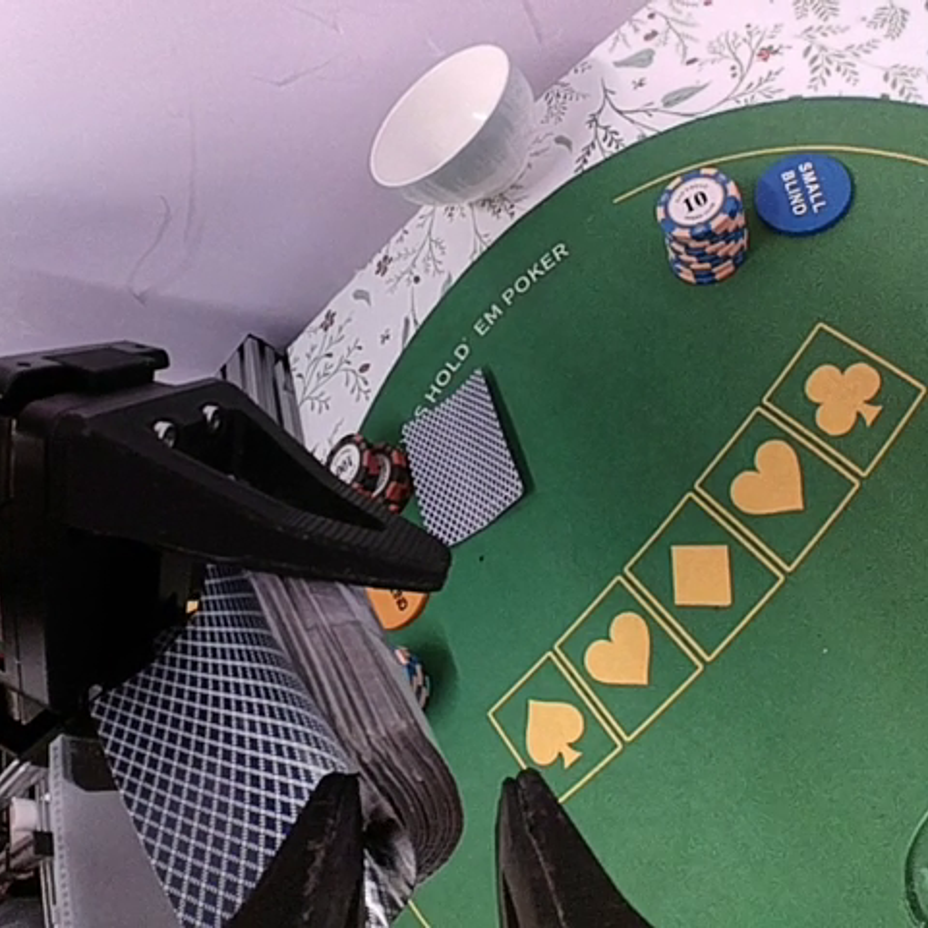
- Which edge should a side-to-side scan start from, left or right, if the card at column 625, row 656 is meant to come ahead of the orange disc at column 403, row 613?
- Right
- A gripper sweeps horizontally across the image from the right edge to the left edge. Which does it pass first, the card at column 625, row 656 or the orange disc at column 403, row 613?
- The card
